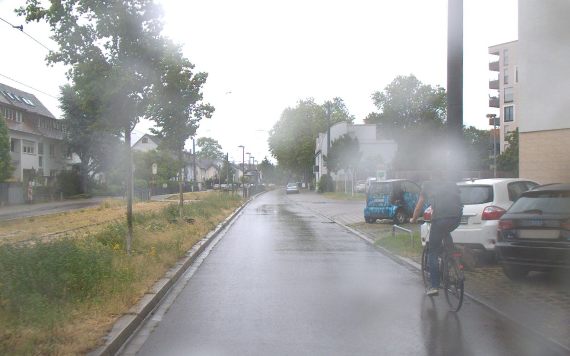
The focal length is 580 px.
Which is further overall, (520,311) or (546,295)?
(546,295)

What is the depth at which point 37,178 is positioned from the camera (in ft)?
173

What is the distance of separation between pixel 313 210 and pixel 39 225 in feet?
46.3

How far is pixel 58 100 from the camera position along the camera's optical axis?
6217 cm

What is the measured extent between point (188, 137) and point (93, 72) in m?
8.53

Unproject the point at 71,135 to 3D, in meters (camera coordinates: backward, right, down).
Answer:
(-62.11, -23.20, -4.44)

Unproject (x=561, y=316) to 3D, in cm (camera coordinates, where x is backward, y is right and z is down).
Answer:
(-660, 315, 150)

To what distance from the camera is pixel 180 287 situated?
834 cm

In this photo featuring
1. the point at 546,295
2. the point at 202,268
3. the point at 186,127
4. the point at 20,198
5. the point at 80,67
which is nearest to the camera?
the point at 546,295

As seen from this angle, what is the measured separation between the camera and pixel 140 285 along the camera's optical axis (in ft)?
24.3

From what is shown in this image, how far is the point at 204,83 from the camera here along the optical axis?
57.6 feet

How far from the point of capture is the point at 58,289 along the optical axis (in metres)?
6.57

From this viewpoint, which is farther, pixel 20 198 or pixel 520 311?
pixel 20 198

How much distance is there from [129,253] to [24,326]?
495cm

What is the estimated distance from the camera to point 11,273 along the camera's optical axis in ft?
20.5

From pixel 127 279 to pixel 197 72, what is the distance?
10482 millimetres

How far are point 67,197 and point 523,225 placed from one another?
61.4m

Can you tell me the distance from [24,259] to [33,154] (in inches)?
2301

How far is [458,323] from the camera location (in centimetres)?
670

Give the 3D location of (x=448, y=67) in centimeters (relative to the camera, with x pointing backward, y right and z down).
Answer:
(-1515, 427, -275)

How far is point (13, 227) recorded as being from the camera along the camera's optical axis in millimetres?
21408

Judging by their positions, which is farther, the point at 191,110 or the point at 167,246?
the point at 191,110

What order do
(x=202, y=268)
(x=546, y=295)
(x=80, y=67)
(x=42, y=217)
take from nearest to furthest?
(x=546, y=295) → (x=80, y=67) → (x=202, y=268) → (x=42, y=217)
